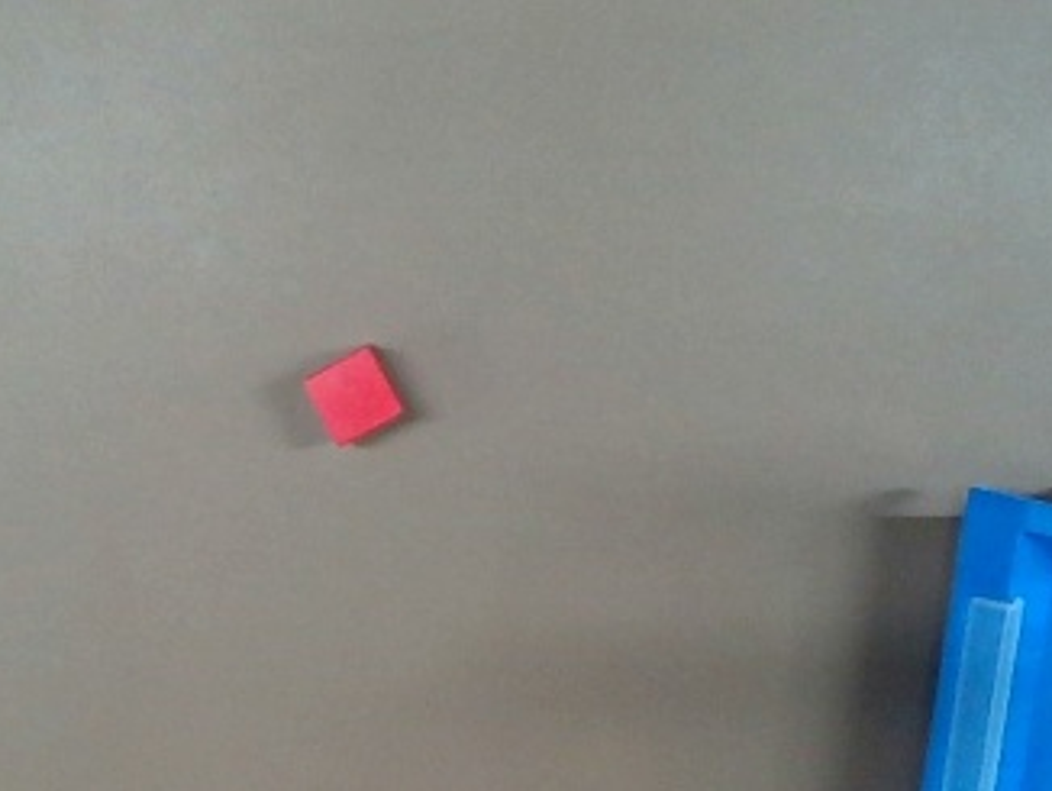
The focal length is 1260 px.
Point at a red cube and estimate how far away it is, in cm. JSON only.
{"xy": [353, 389], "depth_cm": 57.5}
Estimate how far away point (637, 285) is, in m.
0.59
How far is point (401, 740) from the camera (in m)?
0.64
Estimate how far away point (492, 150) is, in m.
0.58
